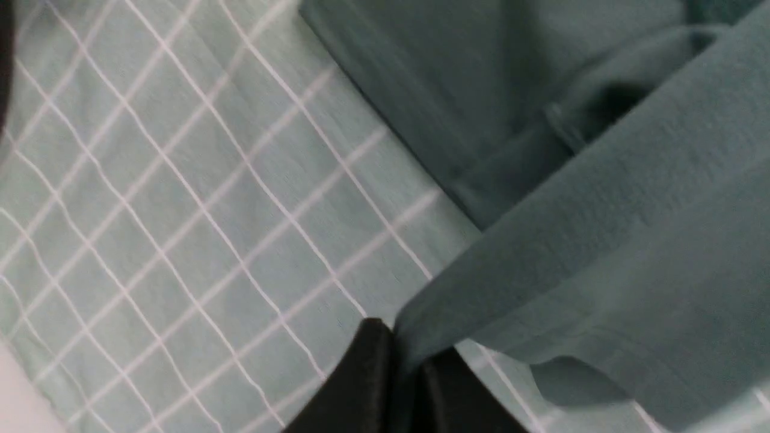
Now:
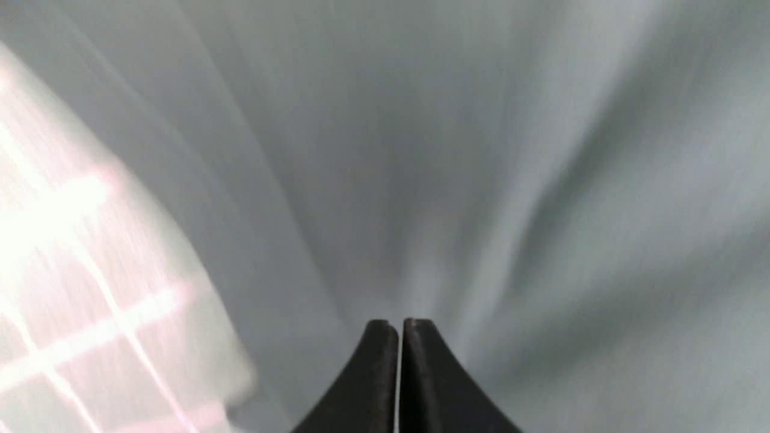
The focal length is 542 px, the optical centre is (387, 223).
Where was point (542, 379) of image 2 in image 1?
[657, 351]
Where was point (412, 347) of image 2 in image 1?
on the gripper
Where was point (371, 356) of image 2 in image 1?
on the gripper
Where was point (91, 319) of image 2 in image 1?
hidden
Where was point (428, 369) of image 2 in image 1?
on the gripper
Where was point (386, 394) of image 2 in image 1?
on the gripper
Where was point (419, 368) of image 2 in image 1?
on the gripper
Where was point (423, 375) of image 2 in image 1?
on the gripper
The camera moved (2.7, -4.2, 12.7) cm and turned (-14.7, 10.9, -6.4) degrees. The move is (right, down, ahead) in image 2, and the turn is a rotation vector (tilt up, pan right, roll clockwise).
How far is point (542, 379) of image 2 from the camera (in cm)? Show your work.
Same point in image 1: (657, 351)
Lens distortion: small
With the camera's turn undone = (657, 351) rotated by (14.7, -10.9, 6.4) degrees = (525, 227)
Disparity in y = 227 - 379 = -152 px
Pixels from centre = 227 - 223 = 4 px
Depth = (focal length * move down - pixels from centre * move ahead) / disparity = (542 * (-4.2) - 4 * 12.7) / (-152) = (-2276.4 - 50.8) / (-152) = -2327.2 / (-152) = 15.3 cm
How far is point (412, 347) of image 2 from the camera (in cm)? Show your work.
Same point in image 1: it moves with the camera, so can't triangulate
Estimated depth ≈ 10.0 cm
